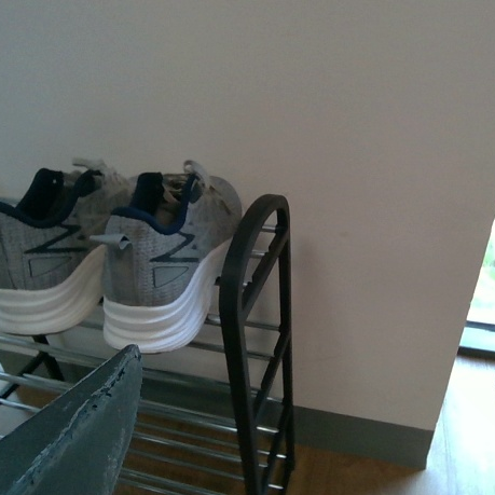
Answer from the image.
How far should you strafe to line up with the shoe rack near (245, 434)? Roughly is fine.
Answer: 5 cm left
Robot, is the laced sneaker near (43, 259) under 60 cm from your finger tips? Answer yes or no.
Answer: yes
To point directly at the shoe rack, which way does the arm need to shift in the wrist camera view, upward or downward?
Answer: down
